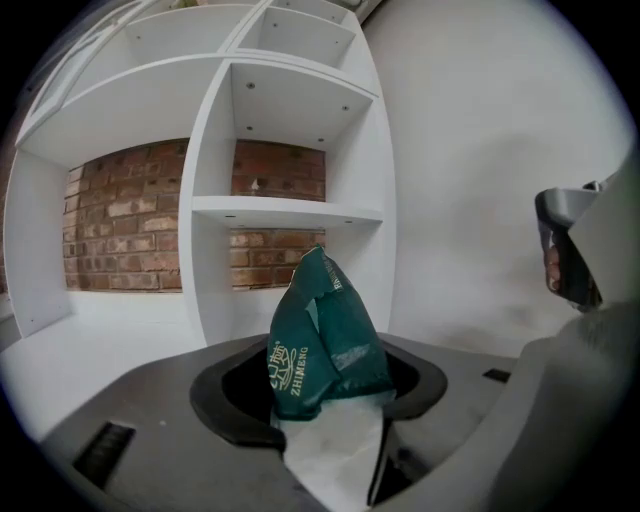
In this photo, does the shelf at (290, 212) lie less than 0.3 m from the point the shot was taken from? Yes.
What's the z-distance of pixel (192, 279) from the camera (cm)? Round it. 13 cm.
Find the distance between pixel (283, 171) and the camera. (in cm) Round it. 47 cm.
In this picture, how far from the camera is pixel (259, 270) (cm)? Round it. 47 cm.
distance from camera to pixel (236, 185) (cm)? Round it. 41 cm.
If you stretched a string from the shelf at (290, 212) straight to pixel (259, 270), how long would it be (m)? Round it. 0.35 m.
